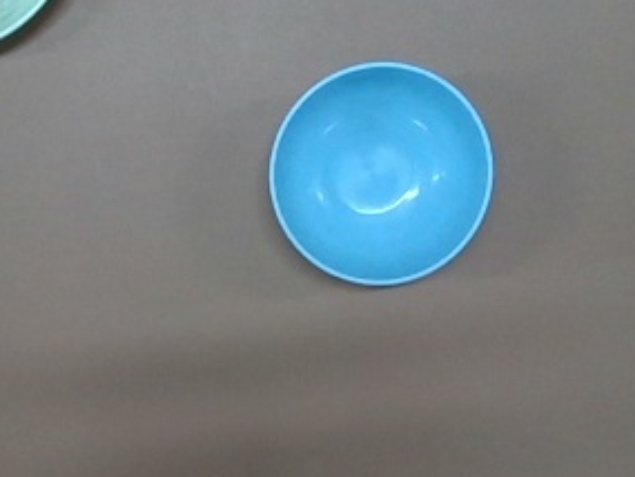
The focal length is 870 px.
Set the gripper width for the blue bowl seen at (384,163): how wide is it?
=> approximately 0.135 metres
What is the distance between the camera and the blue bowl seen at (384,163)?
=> approximately 0.560 metres
